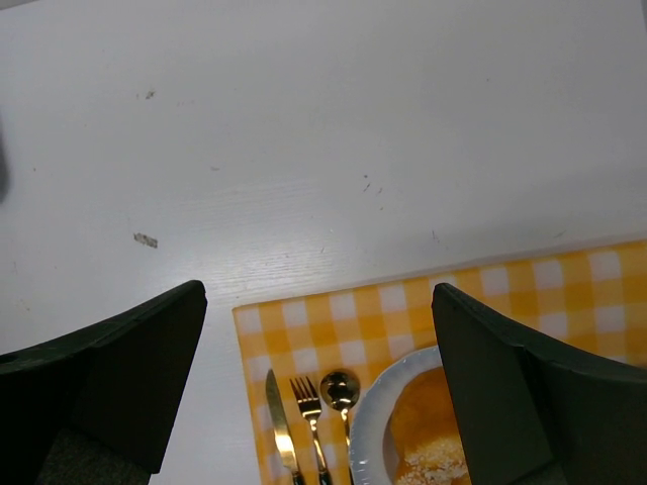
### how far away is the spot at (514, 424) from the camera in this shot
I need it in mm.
81 mm

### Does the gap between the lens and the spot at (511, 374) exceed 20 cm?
no

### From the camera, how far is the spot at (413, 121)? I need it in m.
0.408 m

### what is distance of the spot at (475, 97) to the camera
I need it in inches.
15.7 in

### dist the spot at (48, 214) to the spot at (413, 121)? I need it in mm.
436 mm

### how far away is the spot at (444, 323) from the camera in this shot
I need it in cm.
13.2 cm

